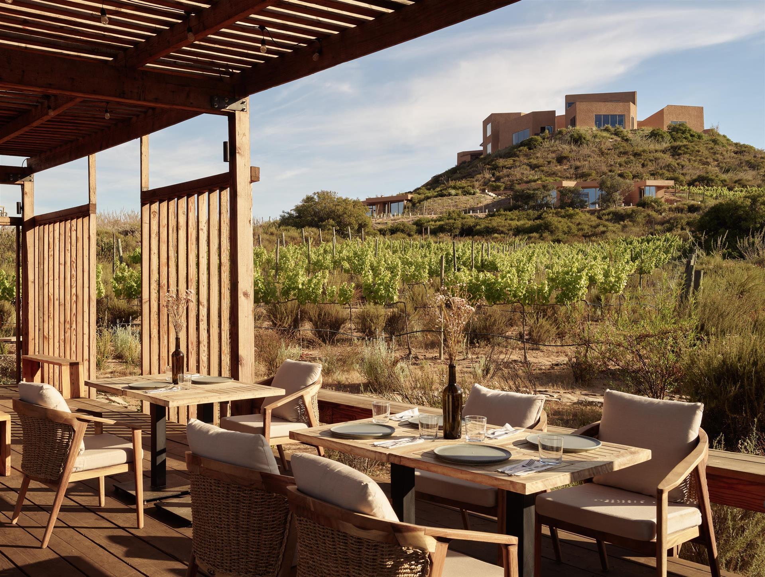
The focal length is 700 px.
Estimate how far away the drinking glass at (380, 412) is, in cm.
328.1
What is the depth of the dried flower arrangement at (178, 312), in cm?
439.5
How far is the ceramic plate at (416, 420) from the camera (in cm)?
317.6
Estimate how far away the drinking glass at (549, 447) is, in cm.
257.6
